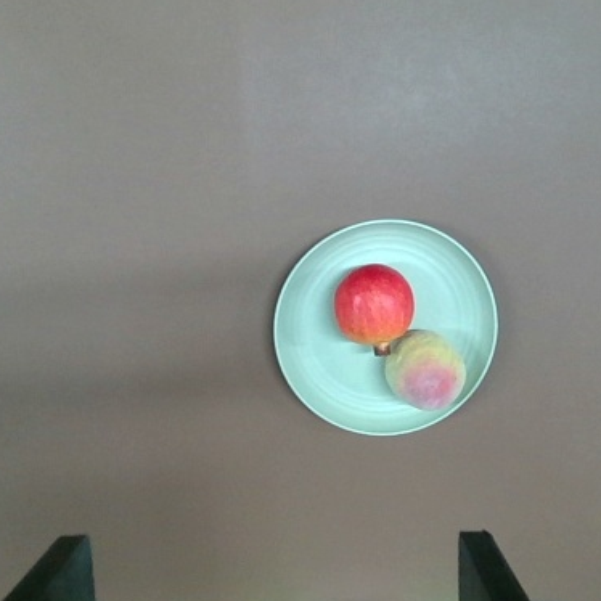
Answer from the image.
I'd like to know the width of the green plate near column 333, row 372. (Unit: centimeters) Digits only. 23.0
